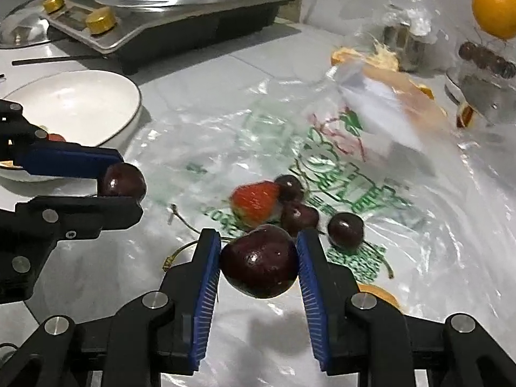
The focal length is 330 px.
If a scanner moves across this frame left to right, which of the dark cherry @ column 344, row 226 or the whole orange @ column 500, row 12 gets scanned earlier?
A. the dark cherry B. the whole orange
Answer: A. the dark cherry
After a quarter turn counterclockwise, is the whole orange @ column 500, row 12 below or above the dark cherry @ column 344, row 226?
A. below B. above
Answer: B. above
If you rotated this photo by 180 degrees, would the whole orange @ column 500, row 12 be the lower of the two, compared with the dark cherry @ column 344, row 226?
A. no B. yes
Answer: B. yes
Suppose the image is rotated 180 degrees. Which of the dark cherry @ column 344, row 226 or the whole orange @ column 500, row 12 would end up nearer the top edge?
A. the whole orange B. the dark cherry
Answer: B. the dark cherry
